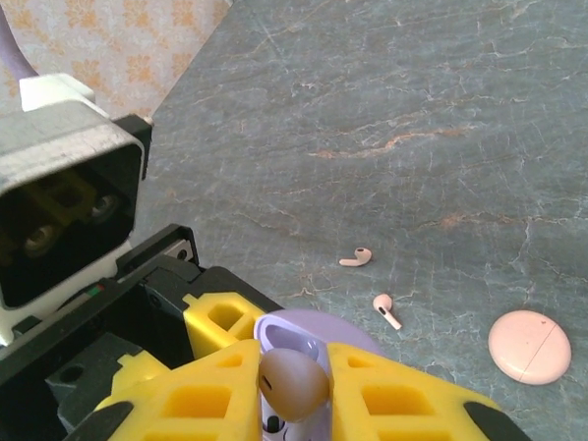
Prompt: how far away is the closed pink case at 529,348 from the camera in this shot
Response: About 259mm from the camera.

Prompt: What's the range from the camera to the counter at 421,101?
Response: Around 419mm.

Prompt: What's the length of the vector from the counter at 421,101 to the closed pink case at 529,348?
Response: I get 271mm.

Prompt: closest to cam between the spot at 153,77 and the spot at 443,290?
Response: It's the spot at 443,290.

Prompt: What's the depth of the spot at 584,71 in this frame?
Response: The depth is 350mm.

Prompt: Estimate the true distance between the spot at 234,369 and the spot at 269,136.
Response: That's roughly 456mm.

